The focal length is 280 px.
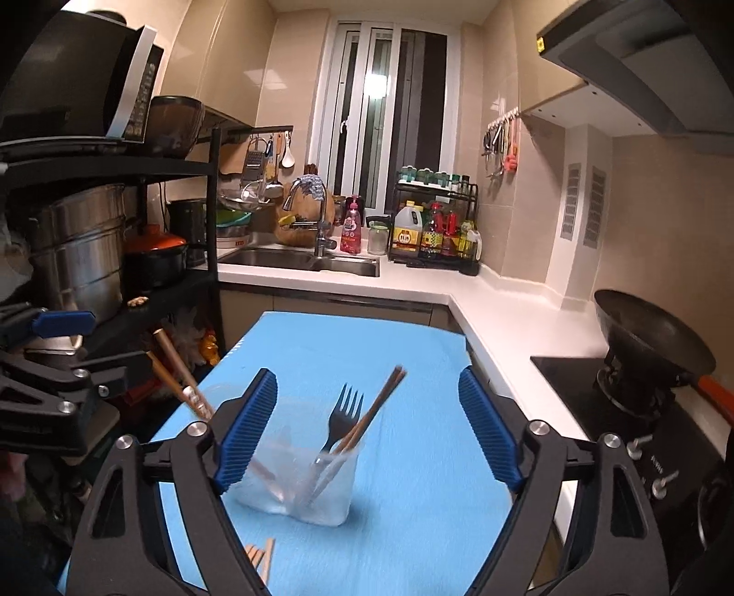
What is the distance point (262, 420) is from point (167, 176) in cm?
89.7

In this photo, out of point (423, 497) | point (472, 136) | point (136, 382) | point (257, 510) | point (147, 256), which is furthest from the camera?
point (472, 136)

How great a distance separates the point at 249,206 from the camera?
1181 mm

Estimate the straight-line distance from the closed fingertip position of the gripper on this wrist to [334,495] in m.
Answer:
0.18

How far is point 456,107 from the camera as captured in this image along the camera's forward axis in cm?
120.1

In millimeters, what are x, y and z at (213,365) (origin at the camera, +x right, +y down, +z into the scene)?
(-599, 252, 960)

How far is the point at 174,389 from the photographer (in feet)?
0.58

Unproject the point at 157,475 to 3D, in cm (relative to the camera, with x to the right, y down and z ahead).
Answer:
(-6.2, 5.2, 5.4)

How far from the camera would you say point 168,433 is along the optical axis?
0.31 metres

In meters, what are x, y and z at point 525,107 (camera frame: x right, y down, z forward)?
(0.558, -0.677, 0.699)

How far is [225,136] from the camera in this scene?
1.22 meters

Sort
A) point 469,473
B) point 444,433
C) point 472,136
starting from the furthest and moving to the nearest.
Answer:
point 472,136, point 444,433, point 469,473

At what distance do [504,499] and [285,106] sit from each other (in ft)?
5.57

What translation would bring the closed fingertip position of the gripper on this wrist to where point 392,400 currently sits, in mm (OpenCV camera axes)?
(43, 137, 335)

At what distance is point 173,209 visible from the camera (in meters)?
0.82

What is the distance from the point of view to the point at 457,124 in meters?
1.23

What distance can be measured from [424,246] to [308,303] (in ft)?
1.99

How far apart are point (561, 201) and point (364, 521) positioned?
115.0 cm

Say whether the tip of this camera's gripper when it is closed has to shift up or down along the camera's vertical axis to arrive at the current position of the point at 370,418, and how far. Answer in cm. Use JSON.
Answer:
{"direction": "down", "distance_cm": 5.0}

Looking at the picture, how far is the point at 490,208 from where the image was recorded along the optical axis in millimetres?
1084

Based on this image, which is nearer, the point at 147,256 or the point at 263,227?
the point at 147,256

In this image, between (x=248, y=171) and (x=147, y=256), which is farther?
(x=248, y=171)

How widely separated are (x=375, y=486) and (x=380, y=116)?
1577mm

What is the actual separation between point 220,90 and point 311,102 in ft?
1.72

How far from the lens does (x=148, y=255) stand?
60.2 centimetres

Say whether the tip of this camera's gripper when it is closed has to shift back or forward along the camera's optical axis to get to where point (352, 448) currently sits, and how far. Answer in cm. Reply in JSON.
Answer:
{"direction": "forward", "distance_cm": 6.8}

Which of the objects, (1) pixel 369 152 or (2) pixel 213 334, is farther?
(1) pixel 369 152
